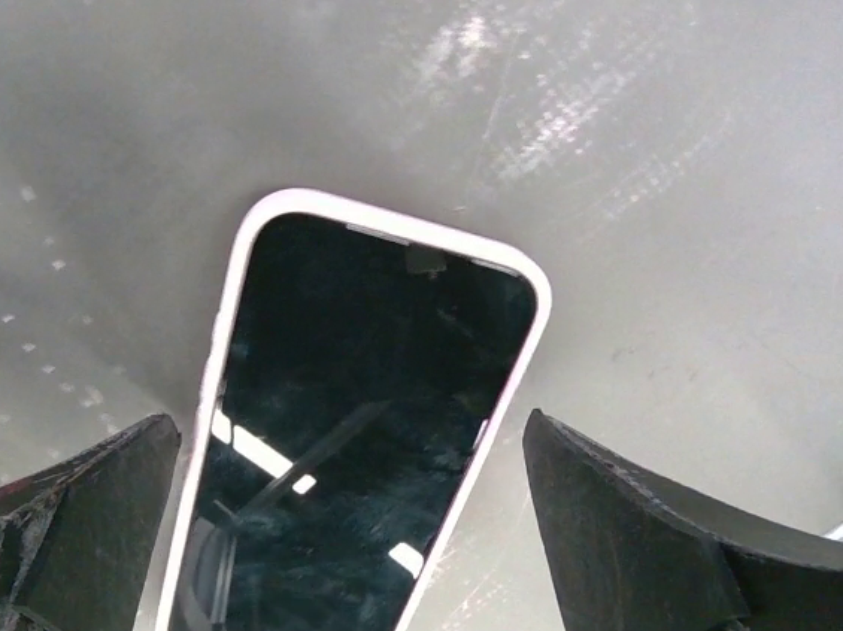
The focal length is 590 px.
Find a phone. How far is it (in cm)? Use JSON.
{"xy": [376, 331], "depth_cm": 14.5}
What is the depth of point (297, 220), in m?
0.13
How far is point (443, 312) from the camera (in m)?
0.14
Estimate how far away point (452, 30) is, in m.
0.12
